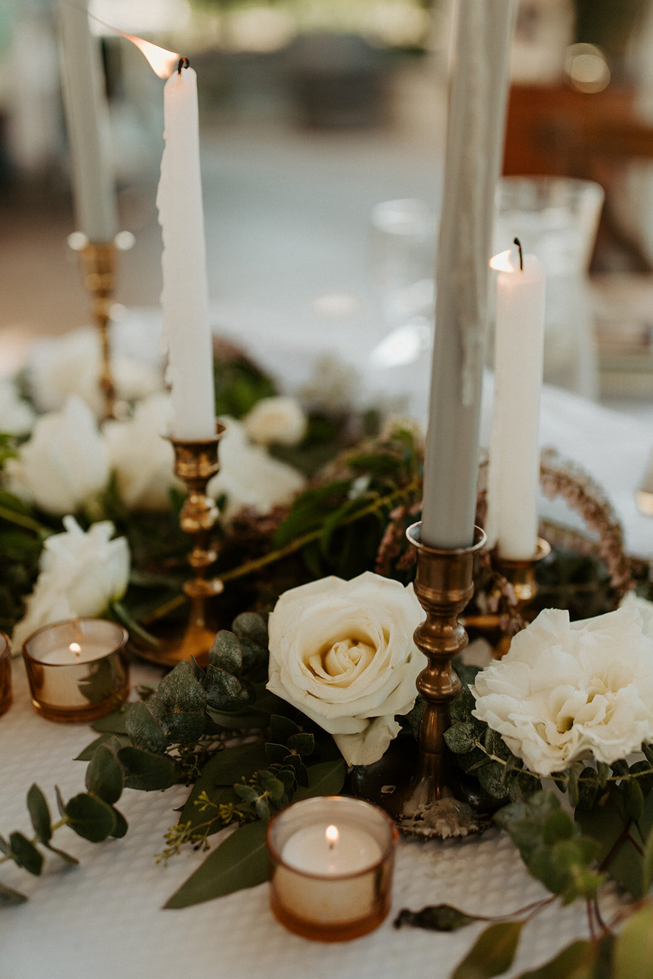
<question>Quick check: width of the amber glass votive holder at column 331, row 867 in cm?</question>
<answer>~5 cm</answer>
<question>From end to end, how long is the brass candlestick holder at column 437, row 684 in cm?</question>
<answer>~14 cm</answer>
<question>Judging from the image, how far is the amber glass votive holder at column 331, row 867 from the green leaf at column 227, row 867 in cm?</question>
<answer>~5 cm</answer>
